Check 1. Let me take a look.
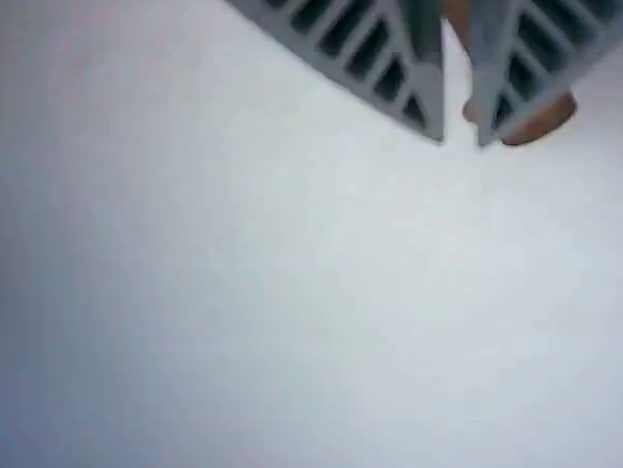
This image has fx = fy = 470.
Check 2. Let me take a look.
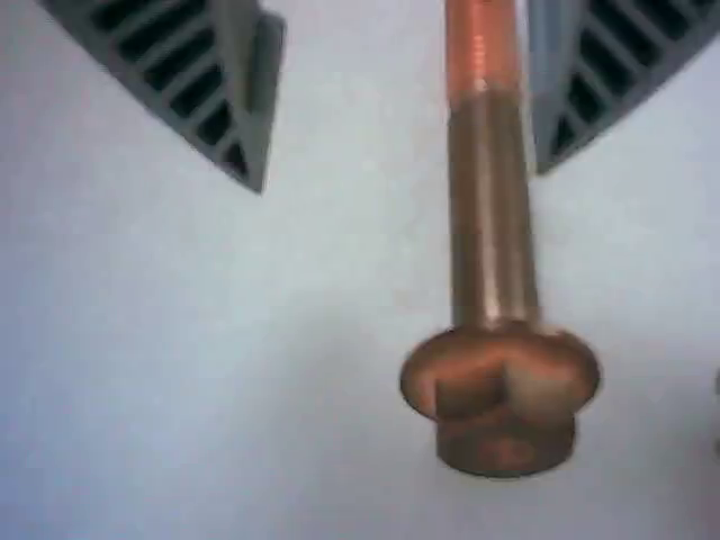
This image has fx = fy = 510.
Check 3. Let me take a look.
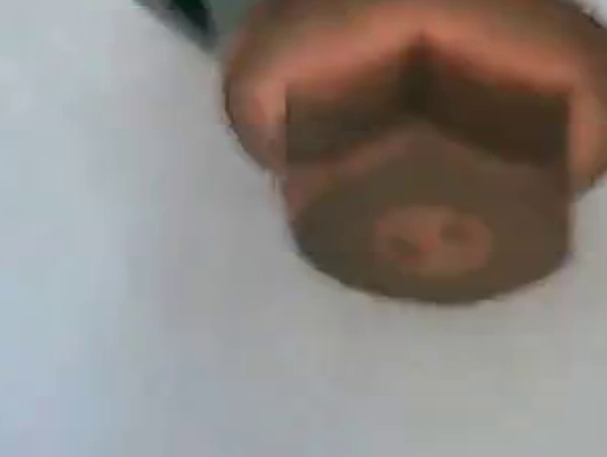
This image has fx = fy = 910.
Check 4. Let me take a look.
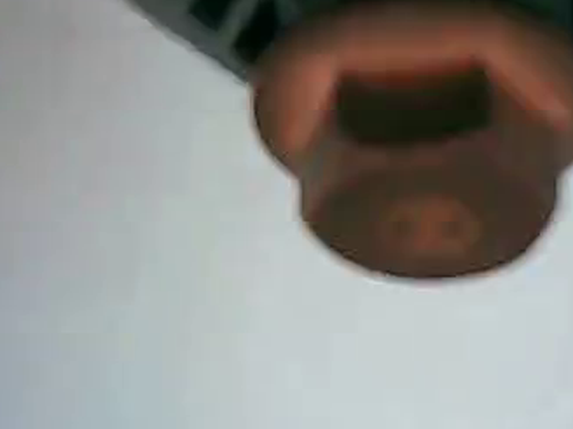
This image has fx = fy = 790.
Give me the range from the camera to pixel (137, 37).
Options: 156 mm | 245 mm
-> 245 mm
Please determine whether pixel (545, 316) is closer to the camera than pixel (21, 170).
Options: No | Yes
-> No
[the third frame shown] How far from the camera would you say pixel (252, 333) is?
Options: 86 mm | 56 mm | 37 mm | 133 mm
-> 133 mm
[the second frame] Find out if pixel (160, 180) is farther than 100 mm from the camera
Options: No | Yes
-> Yes
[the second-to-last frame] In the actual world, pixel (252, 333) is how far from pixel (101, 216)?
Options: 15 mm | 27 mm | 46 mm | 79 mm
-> 27 mm
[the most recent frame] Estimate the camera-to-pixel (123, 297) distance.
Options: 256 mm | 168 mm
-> 256 mm
